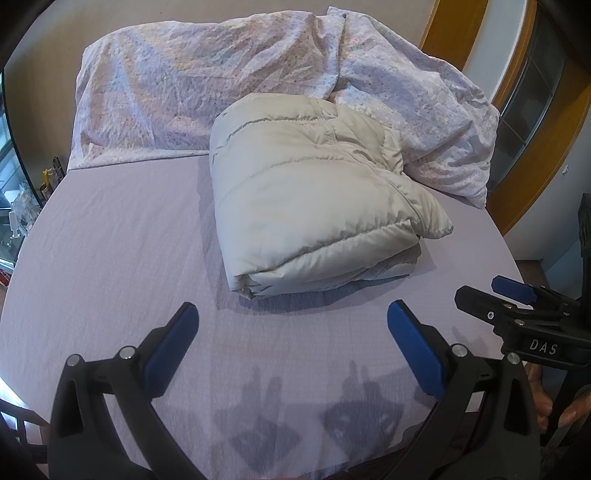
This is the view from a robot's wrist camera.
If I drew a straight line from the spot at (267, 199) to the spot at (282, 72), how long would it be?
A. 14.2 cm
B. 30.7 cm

B

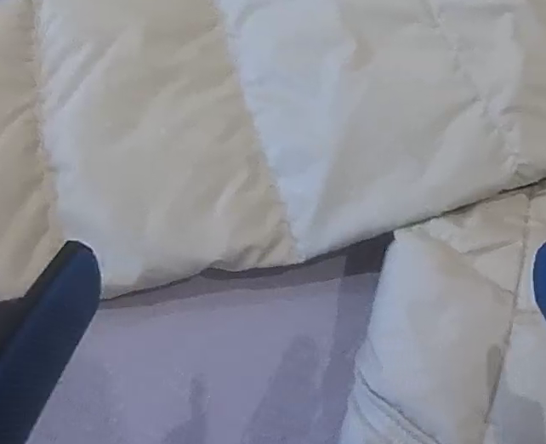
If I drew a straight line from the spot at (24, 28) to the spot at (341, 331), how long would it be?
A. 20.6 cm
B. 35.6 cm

A

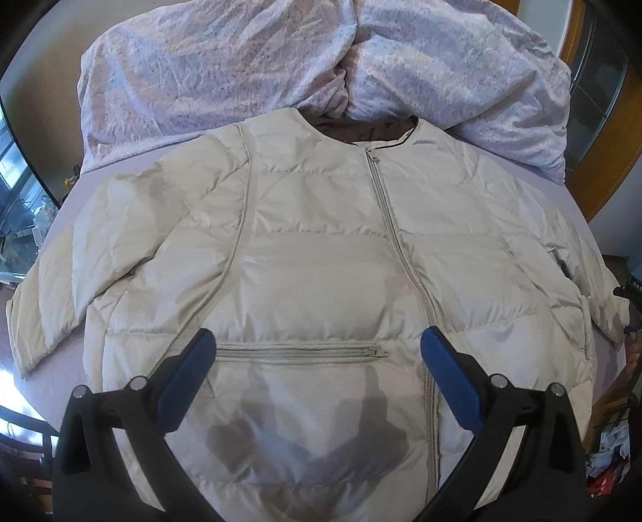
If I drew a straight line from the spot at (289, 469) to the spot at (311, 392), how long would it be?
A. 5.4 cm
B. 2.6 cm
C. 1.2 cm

A

